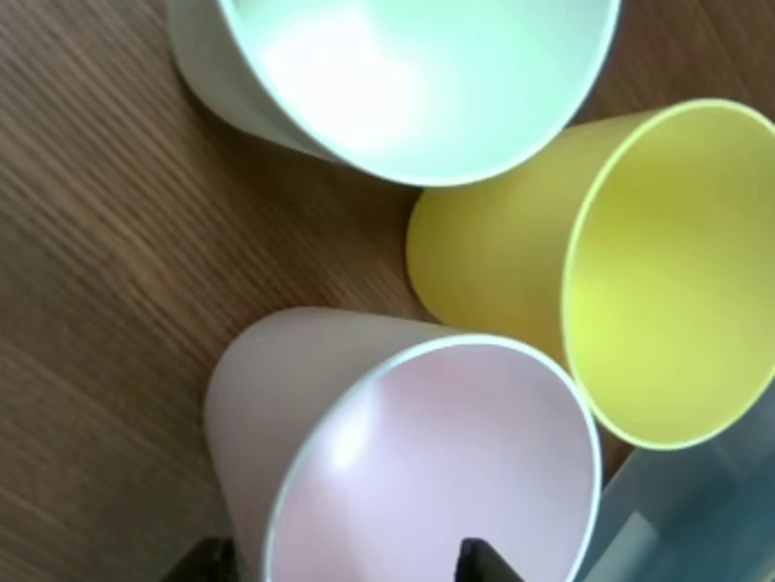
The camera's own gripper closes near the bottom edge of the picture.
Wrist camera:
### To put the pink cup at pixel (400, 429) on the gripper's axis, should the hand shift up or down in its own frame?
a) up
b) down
b

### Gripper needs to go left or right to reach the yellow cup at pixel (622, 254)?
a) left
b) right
b

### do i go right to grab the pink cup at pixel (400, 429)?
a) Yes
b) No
a

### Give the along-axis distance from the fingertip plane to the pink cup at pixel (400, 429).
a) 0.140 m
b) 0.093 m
b

